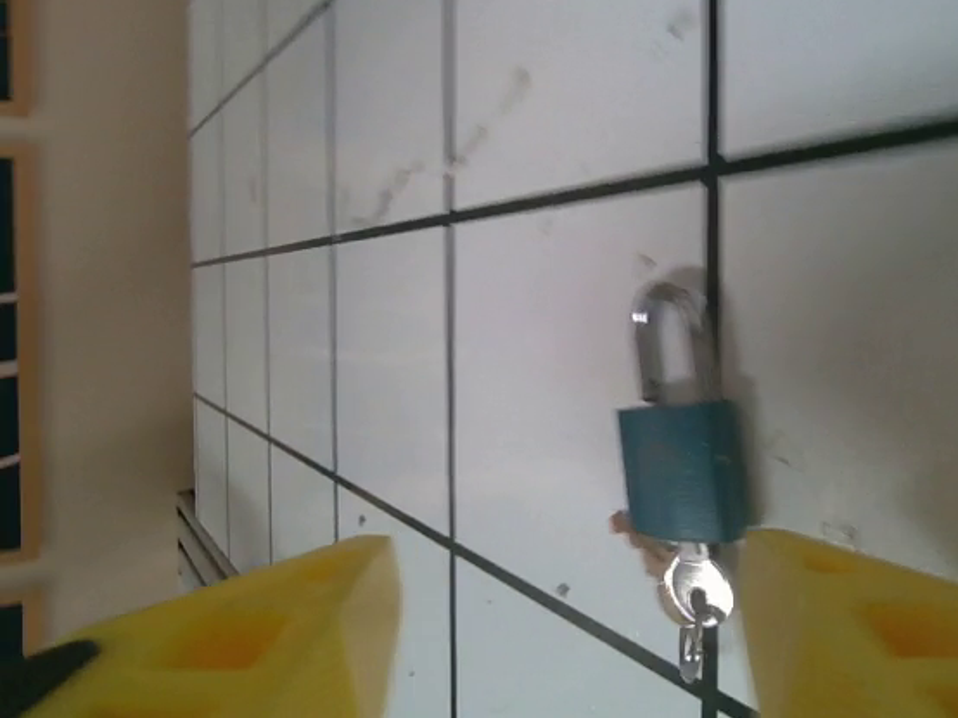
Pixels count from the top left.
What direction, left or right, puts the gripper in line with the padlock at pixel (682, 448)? Right.
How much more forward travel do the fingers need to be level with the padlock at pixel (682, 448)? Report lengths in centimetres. Approximately 3.2 centimetres.
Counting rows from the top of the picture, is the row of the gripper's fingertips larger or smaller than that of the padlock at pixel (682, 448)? Larger.
